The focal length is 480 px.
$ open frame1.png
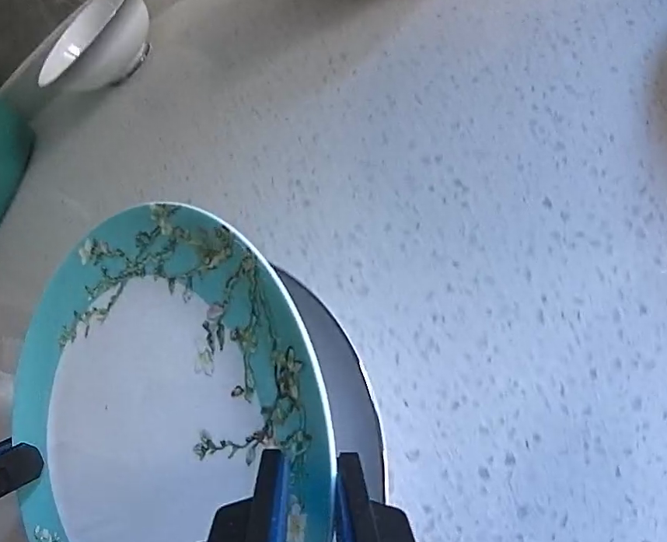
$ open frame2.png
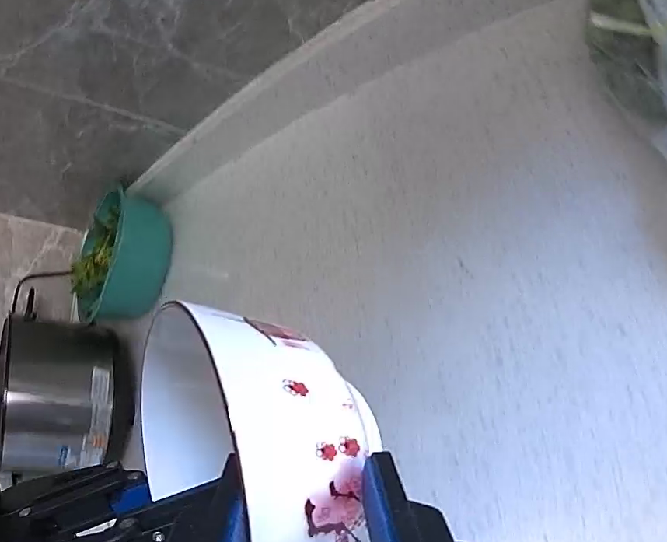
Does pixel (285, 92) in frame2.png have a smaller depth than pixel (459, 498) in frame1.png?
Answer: nope
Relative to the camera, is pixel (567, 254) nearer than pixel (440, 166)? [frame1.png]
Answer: yep
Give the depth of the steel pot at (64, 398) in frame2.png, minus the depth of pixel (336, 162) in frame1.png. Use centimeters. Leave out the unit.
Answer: 29.6
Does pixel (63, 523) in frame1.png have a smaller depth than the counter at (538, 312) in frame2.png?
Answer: yep
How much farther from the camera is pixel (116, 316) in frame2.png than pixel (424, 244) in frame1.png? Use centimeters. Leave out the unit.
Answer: 37.9
